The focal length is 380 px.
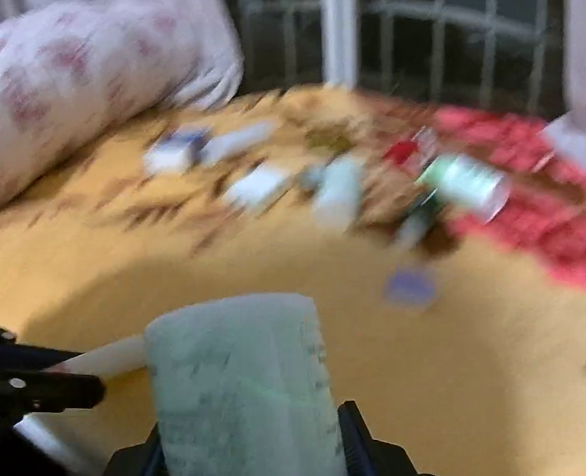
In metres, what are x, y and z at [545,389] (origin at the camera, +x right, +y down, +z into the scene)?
(0.148, 0.076, 0.172)

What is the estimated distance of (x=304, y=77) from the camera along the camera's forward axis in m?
0.854

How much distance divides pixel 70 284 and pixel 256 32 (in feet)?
2.565

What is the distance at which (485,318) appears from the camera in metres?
0.241

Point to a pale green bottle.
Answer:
[251,431]

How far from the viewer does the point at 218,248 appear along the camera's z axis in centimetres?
30.8

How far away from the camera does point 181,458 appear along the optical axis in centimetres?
7.5

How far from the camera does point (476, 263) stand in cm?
31.3

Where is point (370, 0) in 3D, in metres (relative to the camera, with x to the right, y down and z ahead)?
(0.171, -0.520, 0.699)

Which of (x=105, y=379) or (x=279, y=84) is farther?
(x=279, y=84)

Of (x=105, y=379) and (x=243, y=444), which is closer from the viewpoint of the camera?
(x=243, y=444)

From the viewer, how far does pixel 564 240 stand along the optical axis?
34.3 cm

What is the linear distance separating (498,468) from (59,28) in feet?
2.444

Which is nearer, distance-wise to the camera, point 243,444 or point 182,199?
point 243,444

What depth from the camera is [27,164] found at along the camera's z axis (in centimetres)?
43.7

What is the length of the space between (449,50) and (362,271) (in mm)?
654

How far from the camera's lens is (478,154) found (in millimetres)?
519

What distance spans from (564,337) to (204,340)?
0.842 feet

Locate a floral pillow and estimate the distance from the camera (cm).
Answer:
(33,89), 41.4 cm
